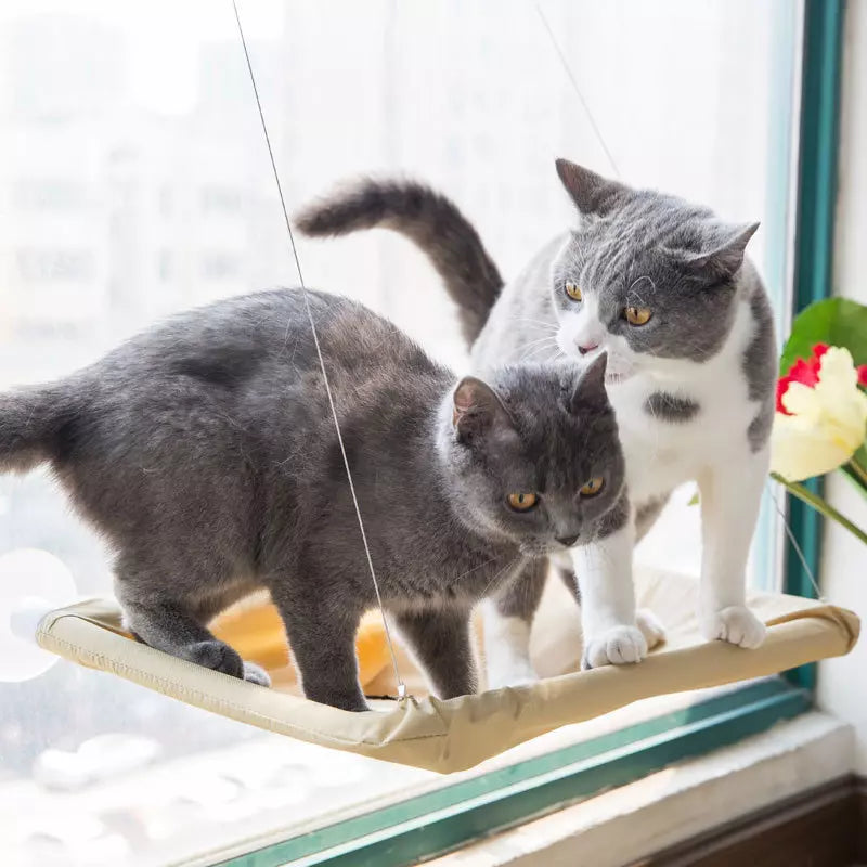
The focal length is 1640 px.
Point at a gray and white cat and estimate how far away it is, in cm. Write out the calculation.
Position in the image: (654, 380)
Opposite edges: (558, 164), (740, 645)
Span in pixels = √((740 − 558)² + (645 − 164)²) = 514 px
Physical span ≈ 35.9 cm
Distance from the camera = focal length × physical span ÷ span in pixels = 1640 × 35.9 ÷ 514 = 114.5 cm
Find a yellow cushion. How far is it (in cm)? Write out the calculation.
Position in the image: (466, 713)
Opposite edges: (50, 648), (850, 648)
Span in pixels = 850 − 50 = 800 px
Physical span ≈ 50.2 cm
Distance from the camera = focal length × physical span ÷ span in pixels = 1640 × 50.2 ÷ 800 = 102.9 cm
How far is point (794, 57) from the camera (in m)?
1.679
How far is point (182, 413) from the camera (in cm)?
105.1
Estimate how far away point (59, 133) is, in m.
1.180
